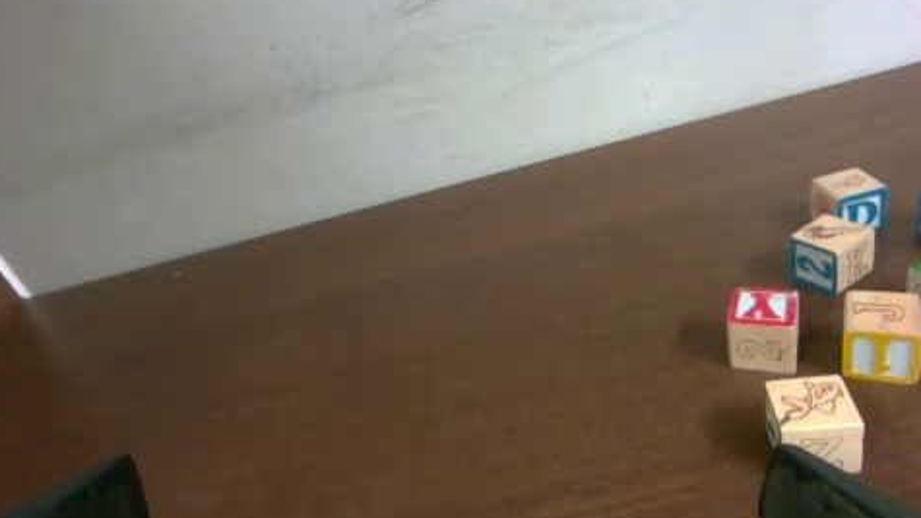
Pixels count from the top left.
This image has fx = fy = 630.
**Question:** Are the gripper fingertips closer than 5.5 inches to the blue-marked cube at pixel <832, 243>?
**Answer:** Nope

**Question:** How far ahead of the fingertips is the tan-marked block at pixel <815, 421>, measured along the gripper's pointing direction, in inches? Roughly is fine. Spell it out.
**Answer:** Five inches

**Question:** How far must I translate sideways so my jaws align with the tan-marked block at pixel <815, 421>, in inches? Roughly is fine. Spell it out.
**Answer:** Six inches to the right

